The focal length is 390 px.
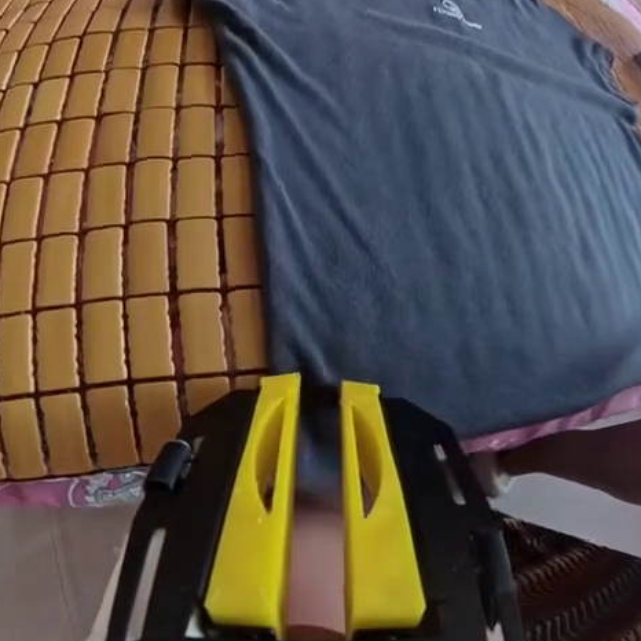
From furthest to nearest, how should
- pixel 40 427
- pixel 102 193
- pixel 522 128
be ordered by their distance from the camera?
pixel 522 128 > pixel 102 193 > pixel 40 427

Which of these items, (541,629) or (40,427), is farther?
(541,629)

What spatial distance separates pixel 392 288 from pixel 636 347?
26.3cm

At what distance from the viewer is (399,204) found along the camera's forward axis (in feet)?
0.838

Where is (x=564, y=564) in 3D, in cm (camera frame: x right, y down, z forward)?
(36.7, 34.9, 43.0)

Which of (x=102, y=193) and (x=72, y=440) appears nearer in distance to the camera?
(x=72, y=440)

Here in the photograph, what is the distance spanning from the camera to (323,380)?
206 mm

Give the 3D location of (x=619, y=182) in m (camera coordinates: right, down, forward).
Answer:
(0.337, -0.170, 0.354)

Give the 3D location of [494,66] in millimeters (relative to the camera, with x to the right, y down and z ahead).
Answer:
(179, -275, 344)

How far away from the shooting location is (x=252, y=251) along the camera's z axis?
217 millimetres

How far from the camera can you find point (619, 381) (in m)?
0.283

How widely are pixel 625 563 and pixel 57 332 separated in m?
0.702

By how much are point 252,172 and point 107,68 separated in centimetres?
14.9

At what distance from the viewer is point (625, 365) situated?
0.938 feet

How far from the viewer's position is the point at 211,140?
0.232 metres

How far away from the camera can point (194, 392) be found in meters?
0.193

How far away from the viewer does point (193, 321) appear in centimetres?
20.0

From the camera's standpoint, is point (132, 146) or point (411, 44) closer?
point (132, 146)

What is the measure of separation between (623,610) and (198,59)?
2.288ft

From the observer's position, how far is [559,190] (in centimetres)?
31.0

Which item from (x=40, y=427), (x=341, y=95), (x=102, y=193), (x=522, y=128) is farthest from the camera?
(x=522, y=128)

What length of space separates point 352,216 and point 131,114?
16.3 centimetres

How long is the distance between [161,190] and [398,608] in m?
0.232
